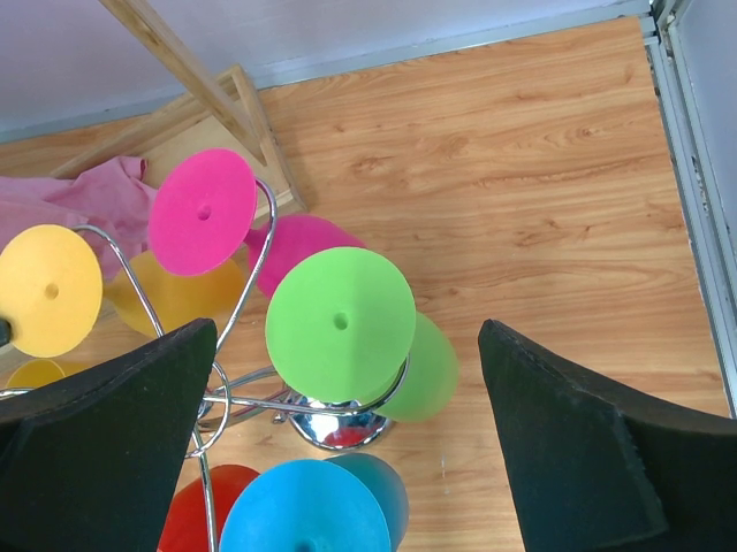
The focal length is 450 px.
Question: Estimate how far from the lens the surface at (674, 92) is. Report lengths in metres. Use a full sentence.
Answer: The surface at (674, 92) lies at roughly 0.565 m from the camera.

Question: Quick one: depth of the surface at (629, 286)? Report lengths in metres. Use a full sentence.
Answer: Looking through the camera, the surface at (629, 286) is about 0.496 m away.

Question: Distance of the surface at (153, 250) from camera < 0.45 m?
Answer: yes

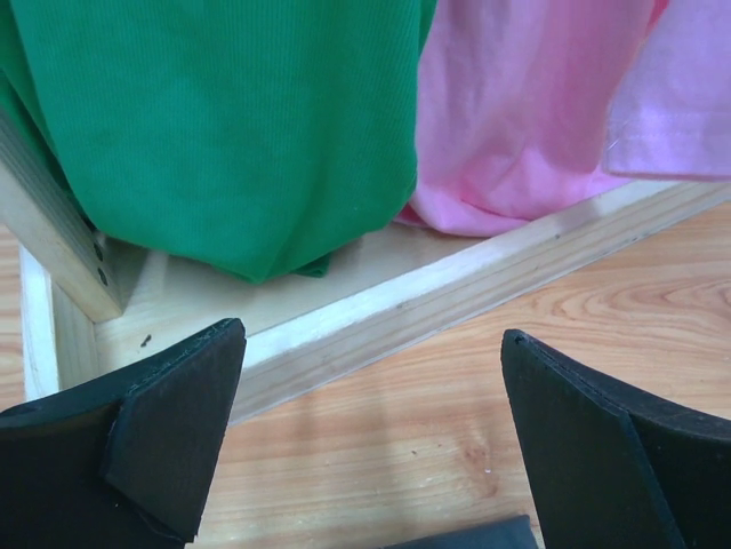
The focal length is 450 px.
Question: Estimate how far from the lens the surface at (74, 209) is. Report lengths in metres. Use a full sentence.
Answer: The surface at (74, 209) lies at roughly 0.257 m from the camera.

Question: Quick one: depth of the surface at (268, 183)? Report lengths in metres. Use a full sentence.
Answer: Looking through the camera, the surface at (268, 183) is about 0.193 m away.

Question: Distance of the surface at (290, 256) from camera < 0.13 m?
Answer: no

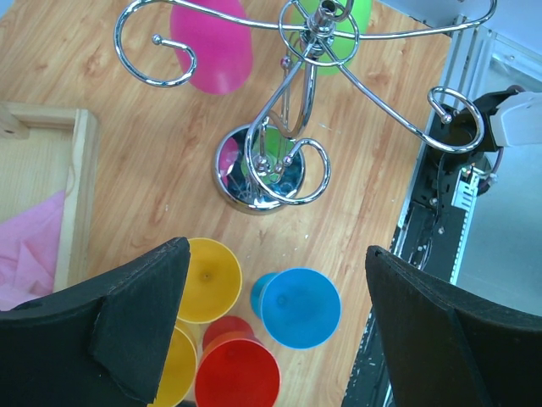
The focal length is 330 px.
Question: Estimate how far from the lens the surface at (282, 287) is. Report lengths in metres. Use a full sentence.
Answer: The surface at (282, 287) lies at roughly 0.429 m from the camera.

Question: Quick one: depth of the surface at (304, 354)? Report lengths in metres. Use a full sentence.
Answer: Looking through the camera, the surface at (304, 354) is about 0.492 m away.

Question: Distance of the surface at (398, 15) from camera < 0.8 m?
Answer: yes

